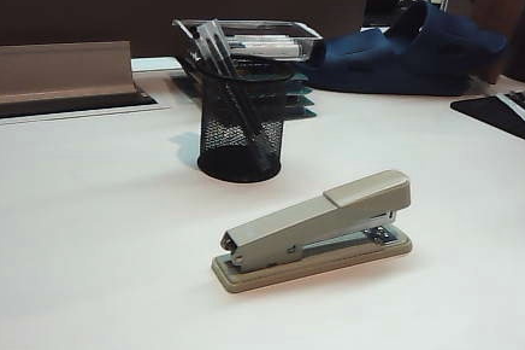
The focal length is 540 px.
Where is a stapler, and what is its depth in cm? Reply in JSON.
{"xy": [342, 227], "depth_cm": 39.3}
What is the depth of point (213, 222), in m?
0.447
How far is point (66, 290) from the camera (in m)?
0.358
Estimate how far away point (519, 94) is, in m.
0.816
